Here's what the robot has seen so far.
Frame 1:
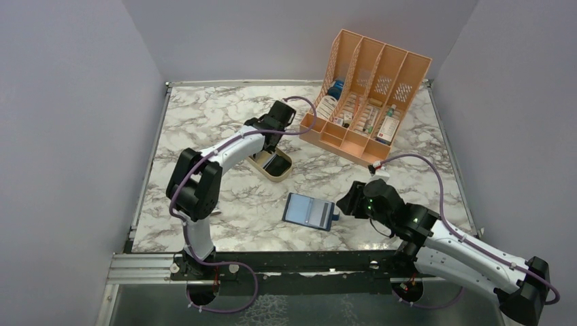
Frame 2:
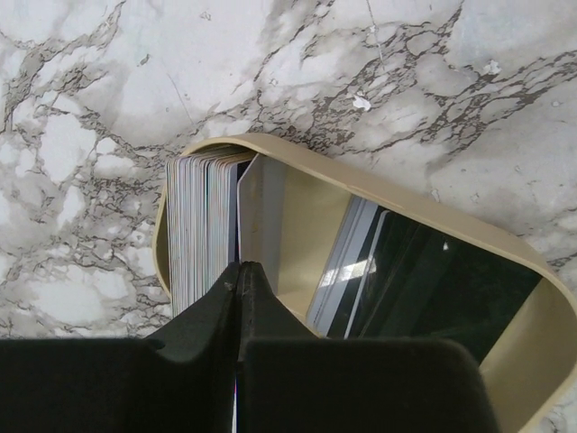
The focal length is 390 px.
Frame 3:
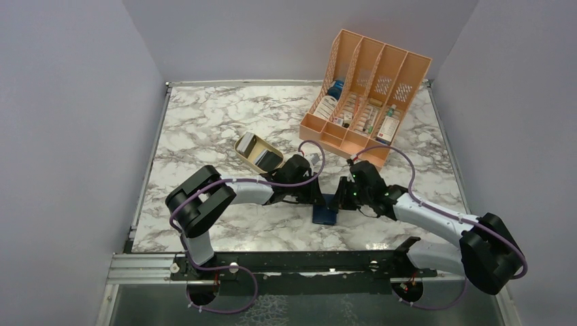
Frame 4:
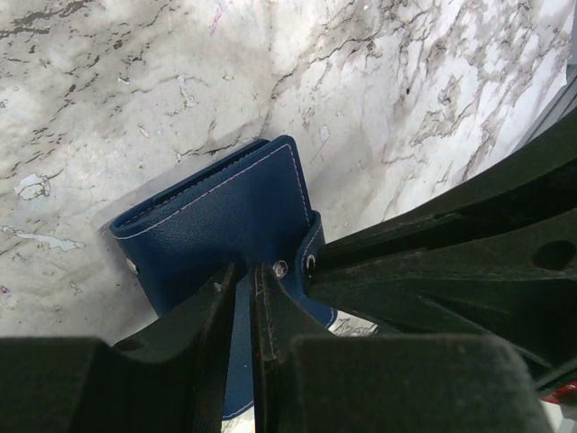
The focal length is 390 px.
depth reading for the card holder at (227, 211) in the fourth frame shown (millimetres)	140
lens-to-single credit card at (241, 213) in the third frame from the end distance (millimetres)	162
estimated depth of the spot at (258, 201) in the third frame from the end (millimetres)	178
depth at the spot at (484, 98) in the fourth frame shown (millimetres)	326
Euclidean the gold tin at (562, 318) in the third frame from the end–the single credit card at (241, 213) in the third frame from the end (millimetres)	138
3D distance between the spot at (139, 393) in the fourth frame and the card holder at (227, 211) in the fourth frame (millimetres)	99
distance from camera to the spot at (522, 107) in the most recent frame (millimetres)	400
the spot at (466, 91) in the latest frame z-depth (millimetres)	298
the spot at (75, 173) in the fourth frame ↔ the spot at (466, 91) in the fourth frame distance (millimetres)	280
